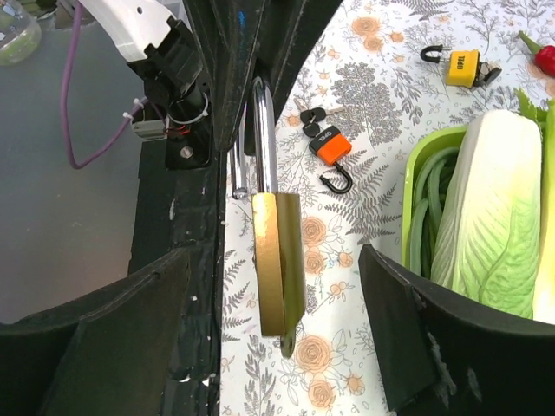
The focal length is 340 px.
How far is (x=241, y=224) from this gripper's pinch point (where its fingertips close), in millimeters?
310

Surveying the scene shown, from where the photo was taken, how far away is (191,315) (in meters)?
0.42

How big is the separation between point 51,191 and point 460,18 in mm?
698

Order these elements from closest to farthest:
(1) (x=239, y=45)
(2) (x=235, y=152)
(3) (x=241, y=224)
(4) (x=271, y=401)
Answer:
(1) (x=239, y=45), (2) (x=235, y=152), (4) (x=271, y=401), (3) (x=241, y=224)

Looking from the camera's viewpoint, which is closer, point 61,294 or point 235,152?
point 235,152

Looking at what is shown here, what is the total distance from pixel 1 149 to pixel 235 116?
63.6cm

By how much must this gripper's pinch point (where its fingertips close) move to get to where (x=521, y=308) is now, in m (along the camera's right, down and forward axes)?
(0.184, 0.054, 0.104)

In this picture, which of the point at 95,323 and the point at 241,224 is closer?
the point at 95,323

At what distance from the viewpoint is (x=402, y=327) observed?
99 mm

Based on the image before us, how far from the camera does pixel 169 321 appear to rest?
0.12 meters

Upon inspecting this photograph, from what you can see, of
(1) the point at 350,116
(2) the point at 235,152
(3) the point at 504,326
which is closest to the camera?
(3) the point at 504,326

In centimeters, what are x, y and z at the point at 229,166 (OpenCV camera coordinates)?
(-6.9, -6.4, 48.9)

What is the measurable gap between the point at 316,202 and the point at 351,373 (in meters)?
0.21

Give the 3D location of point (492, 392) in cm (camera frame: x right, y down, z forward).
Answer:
(3.9, 3.3, 6.1)

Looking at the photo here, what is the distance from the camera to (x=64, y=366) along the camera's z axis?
0.204 ft

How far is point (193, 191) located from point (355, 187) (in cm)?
22.6

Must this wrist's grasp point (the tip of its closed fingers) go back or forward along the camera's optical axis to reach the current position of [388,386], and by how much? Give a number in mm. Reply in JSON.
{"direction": "back", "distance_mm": 37}

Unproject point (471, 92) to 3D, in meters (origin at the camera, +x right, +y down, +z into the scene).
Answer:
(0.276, -0.171, 0.482)

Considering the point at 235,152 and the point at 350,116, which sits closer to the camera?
the point at 235,152

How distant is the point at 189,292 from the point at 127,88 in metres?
0.38

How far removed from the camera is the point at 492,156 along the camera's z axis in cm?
30.3

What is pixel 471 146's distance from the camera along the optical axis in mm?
322

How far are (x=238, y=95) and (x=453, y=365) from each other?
10.6 cm

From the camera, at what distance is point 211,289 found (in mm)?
430

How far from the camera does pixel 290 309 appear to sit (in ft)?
0.39

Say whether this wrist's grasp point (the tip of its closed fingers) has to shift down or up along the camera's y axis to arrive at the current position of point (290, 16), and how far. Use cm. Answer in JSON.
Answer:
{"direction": "up", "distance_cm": 8.7}

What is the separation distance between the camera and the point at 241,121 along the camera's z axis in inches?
5.48
